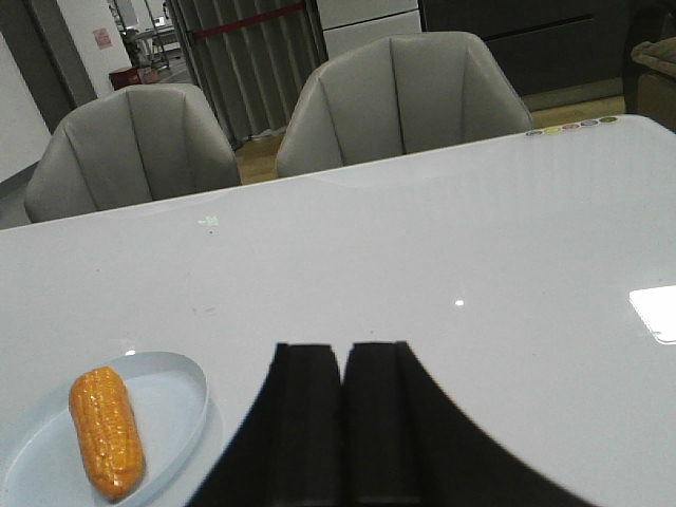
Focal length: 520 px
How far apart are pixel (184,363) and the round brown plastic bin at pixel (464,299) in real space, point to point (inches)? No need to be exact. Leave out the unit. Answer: Can't see any round brown plastic bin.
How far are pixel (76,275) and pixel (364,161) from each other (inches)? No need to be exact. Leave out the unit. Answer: 22
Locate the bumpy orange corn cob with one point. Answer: (106,431)
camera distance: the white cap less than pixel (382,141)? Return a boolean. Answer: White cap not visible.
